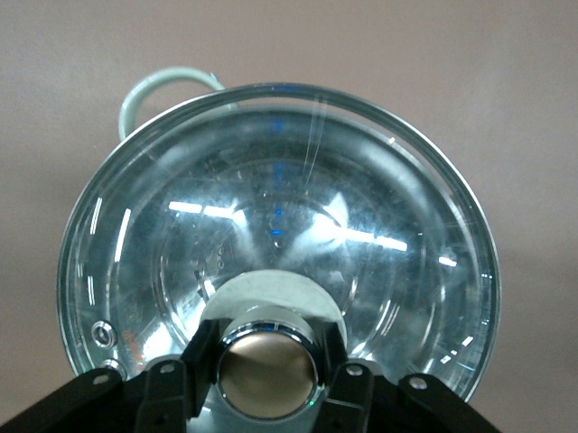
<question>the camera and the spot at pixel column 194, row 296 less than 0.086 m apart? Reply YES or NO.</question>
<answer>NO.</answer>
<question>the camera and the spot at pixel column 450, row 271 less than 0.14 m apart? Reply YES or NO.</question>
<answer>NO.</answer>
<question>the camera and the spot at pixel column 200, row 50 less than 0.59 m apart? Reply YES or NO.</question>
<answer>YES.</answer>
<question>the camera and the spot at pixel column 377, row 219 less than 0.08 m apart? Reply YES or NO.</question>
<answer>NO.</answer>
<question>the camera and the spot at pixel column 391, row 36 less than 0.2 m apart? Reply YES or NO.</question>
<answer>NO.</answer>
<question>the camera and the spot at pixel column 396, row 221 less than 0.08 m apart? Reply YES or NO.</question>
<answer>NO.</answer>
